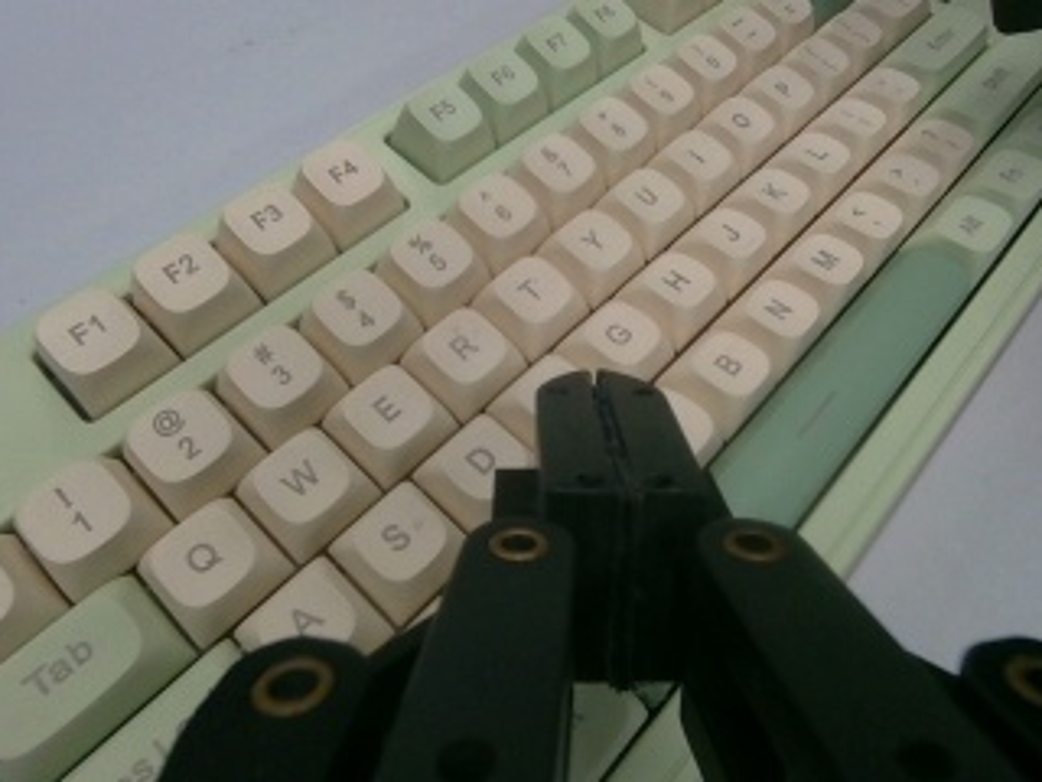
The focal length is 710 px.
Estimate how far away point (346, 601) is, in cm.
10.8
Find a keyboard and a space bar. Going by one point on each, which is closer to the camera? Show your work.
Keyboard: at (750, 203), depth ≈ 16.0 cm
Space bar: at (783, 457), depth ≈ 12.7 cm
Depths: 12.7 < 16.0
Closer: space bar
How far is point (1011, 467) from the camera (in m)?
0.160
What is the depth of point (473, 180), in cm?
15.9
